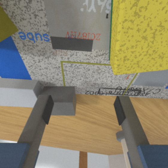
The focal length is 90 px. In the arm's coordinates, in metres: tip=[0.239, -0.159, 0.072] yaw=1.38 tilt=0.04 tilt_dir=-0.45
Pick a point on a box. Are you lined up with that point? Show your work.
Box: pixel (19, 92)
Spot straight below the gripper: (84, 79)
Error right in the picture ~ -0.096 m
Error up in the picture ~ -0.010 m
Picture right, in the arm's axes = (cos(yaw), sin(yaw)) = (cos(1.38), sin(1.38)) = (0.190, 0.982)
Picture up, in the arm's axes = (-sin(yaw), cos(yaw)) = (-0.982, 0.190)
Move = error right * picture right + error up * picture up = -0.096 * (0.190, 0.982) + (-0.010) * (-0.982, 0.190) = (-0.008, -0.096) m
New position = tip + move = (0.239, -0.159) + (-0.008, -0.096) = (0.231, -0.255) m
Distance to move = sqrt((-0.008)**2 + (-0.096)**2) = 0.096 m
Lined up (within 0.02 m)? 0.096 >= 0.02, so no
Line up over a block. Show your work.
Block: pixel (62, 99)
Spot straight below the gripper: (84, 79)
Error right in the picture ~ -0.032 m
Error up in the picture ~ -0.016 m
Picture right, in the arm's axes = (cos(yaw), sin(yaw)) = (cos(1.38), sin(1.38)) = (0.190, 0.982)
Picture up, in the arm's axes = (-sin(yaw), cos(yaw)) = (-0.982, 0.190)
Move = error right * picture right + error up * picture up = -0.032 * (0.190, 0.982) + (-0.016) * (-0.982, 0.190) = (0.010, -0.034) m
New position = tip + move = (0.239, -0.159) + (0.010, -0.034) = (0.249, -0.193) m
Distance to move = sqrt(0.010**2 + (-0.034)**2) = 0.035 m
Already lined up (within 0.02 m)? 0.035 >= 0.02, so no
